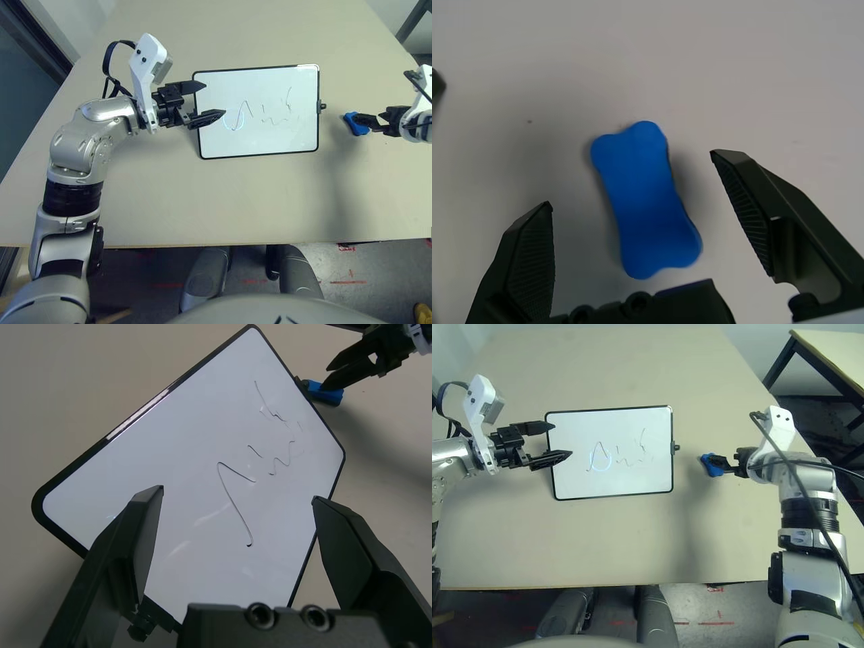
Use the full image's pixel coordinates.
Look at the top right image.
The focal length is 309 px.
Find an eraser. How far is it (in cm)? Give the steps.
Pixel: (646, 201)
Edge pixels: (612, 209), (675, 190)
Apparent size = sqrt((675 - 612)^2 + (209 - 190)^2) = 66 px
Physical size: about 3.0 cm
Distance = focal length * physical size / apparent size = 309 * 3.0 / 66 = 14.0 cm
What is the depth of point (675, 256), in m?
0.140
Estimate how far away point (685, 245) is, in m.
0.139
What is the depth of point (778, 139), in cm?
14.1
